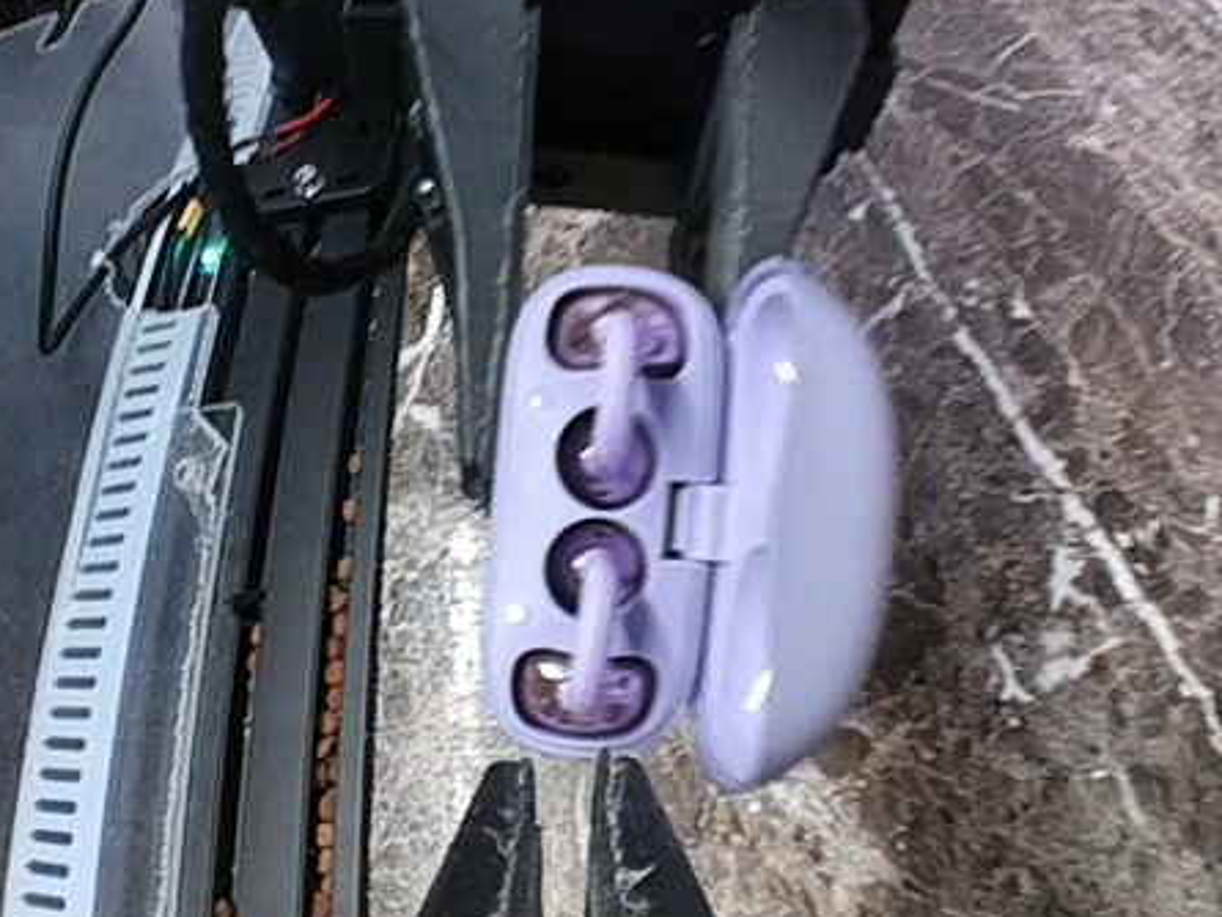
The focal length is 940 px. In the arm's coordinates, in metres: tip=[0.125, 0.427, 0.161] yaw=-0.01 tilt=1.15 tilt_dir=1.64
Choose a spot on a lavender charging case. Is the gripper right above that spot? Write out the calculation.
Lavender charging case: pixel (753, 550)
Where the gripper would land: (669, 902)
Offset right in the image ~ 0.023 m
Offset up in the image ~ 0.024 m
Image right, in the arm's axes = (cos(yaw), sin(yaw)) = (cos(-0.01), sin(-0.01)) = (1.000, -0.010)
Image up, in the arm's axes = (-sin(yaw), cos(yaw)) = (0.010, 1.000)
Move = offset right * image right + offset up * image up = 0.023 * (1.000, -0.010) + 0.024 * (0.010, 1.000) = (0.023, 0.024) m
Goal = tip + move = (0.125, 0.427) + (0.023, 0.024) = (0.148, 0.451) m
Distance to move = sqrt(0.023**2 + 0.024**2) = 0.033 m
Lined up (within 0.02 m)? 0.033 >= 0.02, so no
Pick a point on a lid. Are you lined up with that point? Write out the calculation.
Lid: pixel (800, 577)
Where the gripper would land: (669, 902)
Offset right in the image ~ 0.028 m
Offset up in the image ~ 0.019 m
Image right, in the arm's axes = (cos(yaw), sin(yaw)) = (cos(-0.01), sin(-0.01)) = (1.000, -0.010)
Image up, in the arm's axes = (-sin(yaw), cos(yaw)) = (0.010, 1.000)
Move = offset right * image right + offset up * image up = 0.028 * (1.000, -0.010) + 0.019 * (0.010, 1.000) = (0.028, 0.019) m
Goal = tip + move = (0.125, 0.427) + (0.028, 0.019) = (0.153, 0.446) m
Distance to move = sqrt(0.028**2 + 0.019**2) = 0.034 m
Lined up (within 0.02 m)? 0.034 >= 0.02, so no
